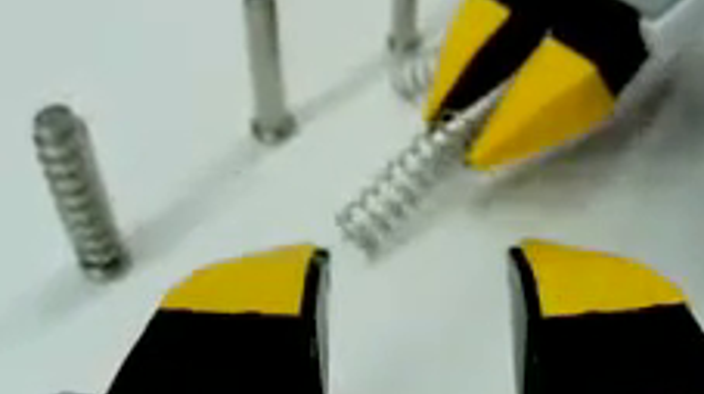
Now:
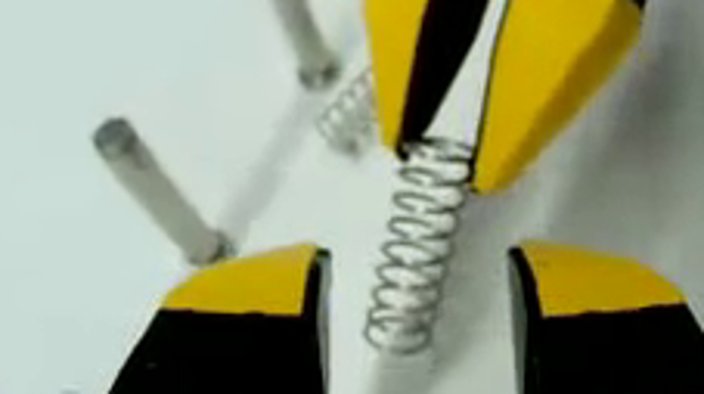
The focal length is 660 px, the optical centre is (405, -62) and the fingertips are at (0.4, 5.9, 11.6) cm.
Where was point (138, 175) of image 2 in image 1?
[262, 32]
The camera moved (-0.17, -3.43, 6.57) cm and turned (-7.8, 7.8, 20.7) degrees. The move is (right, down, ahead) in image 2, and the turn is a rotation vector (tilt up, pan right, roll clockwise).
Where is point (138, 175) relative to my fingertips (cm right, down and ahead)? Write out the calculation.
Match in image 1: (262, 32)
Lens distortion: too large to triangulate
Depth by eye ≈ 14.4 cm
Right of the camera ≈ -6.5 cm
Down from the camera ≈ 5.8 cm
Offset = (right, down, depth) - fingertips = (-6.5, 5.8, 14.4) - (0.4, 5.9, 11.6) = (-6.9, -0.1, 2.8) cm
If I closed now, would that point be between the fingertips? no
